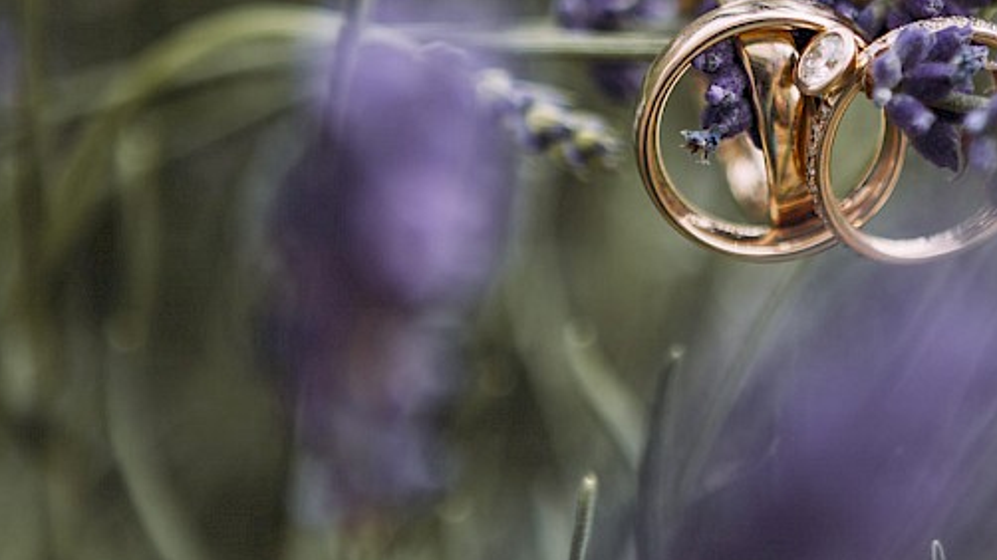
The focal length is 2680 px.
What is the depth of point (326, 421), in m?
0.213
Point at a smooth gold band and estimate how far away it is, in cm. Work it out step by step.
Location: (769, 128)
Edges: (721, 6), (795, 257)
Apparent span = √((795 − 721)² + (257 − 6)²) = 262 px
Real span ≈ 1.8 cm
Depth = focal length × real span / apparent span = 2680 × 1.8 / 262 = 18.4 cm
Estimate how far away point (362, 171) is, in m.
0.212
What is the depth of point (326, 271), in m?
0.210
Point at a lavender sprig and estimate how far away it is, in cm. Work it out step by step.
Location: (386, 273)
Edges: (346, 519), (422, 46)
Apparent span = √((422 − 346)² + (519 − 46)²) = 479 px
Real span ≈ 3.8 cm
Depth = focal length × real span / apparent span = 2680 × 3.8 / 479 = 21.3 cm
